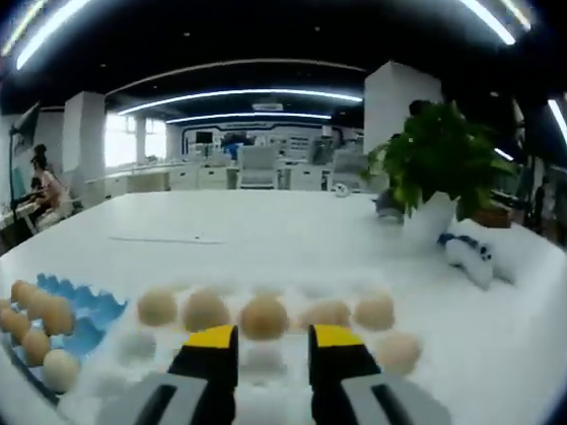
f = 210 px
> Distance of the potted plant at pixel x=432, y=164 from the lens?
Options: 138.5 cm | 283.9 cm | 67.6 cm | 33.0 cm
33.0 cm
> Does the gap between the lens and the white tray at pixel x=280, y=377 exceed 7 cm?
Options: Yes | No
Yes
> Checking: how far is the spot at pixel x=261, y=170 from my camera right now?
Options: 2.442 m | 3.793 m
2.442 m
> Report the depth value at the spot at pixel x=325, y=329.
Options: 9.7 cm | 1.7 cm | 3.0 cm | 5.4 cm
9.7 cm
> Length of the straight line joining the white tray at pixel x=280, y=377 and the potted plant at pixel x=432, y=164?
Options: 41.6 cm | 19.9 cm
41.6 cm
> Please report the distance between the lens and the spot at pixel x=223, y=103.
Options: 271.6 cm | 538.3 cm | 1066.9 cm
538.3 cm
